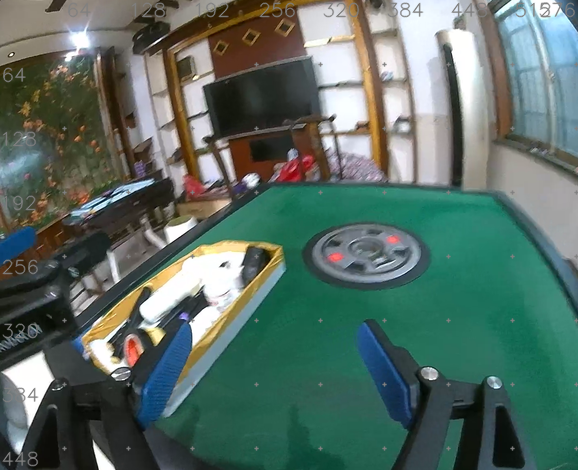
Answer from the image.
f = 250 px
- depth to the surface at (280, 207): 701 mm
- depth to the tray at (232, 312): 276 mm
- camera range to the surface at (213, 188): 2832 mm
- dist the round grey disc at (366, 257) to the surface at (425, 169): 2185 mm
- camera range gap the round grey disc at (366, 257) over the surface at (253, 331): 116 mm
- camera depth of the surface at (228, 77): 2197 mm
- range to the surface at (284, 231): 555 mm
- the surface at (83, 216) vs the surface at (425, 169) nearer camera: the surface at (83, 216)
